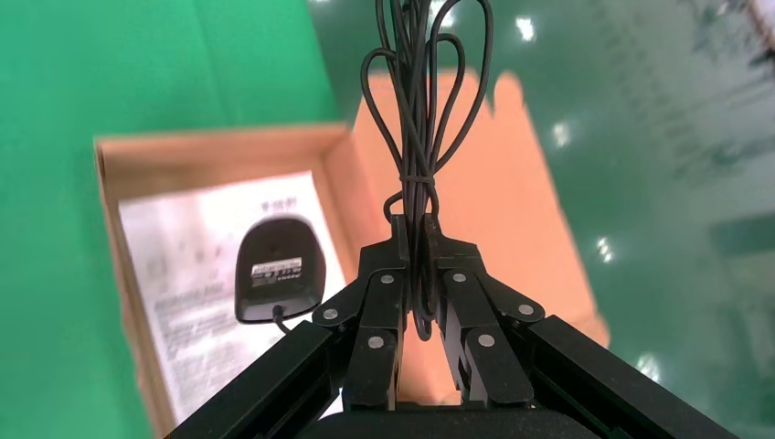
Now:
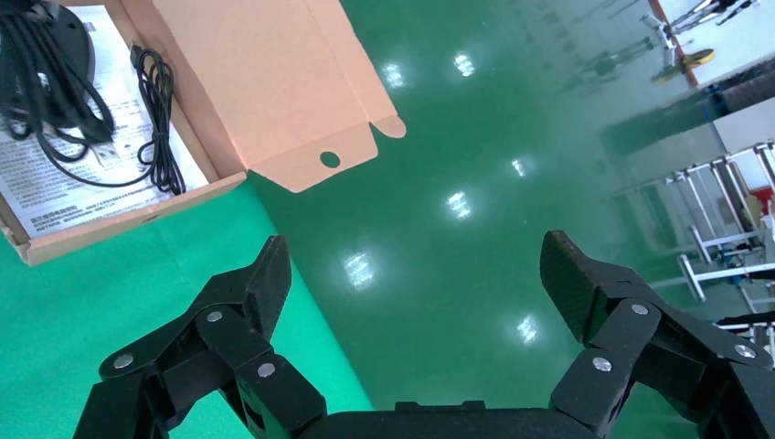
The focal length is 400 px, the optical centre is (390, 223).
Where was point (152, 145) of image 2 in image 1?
hidden
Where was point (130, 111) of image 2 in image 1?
hidden
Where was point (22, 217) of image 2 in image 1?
out of view
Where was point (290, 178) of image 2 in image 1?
hidden
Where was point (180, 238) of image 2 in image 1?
out of view
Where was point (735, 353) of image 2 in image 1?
on the gripper
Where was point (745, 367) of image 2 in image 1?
on the gripper
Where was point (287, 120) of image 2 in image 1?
hidden
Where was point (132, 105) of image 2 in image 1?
hidden
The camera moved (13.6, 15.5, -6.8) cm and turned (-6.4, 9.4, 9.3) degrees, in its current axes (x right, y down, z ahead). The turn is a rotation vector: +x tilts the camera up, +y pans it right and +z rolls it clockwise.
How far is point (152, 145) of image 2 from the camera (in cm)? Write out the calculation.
Match in image 1: hidden, so can't triangulate
Estimated depth: about 38.4 cm
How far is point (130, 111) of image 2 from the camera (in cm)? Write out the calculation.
Match in image 1: hidden, so can't triangulate
Estimated depth: about 38.1 cm
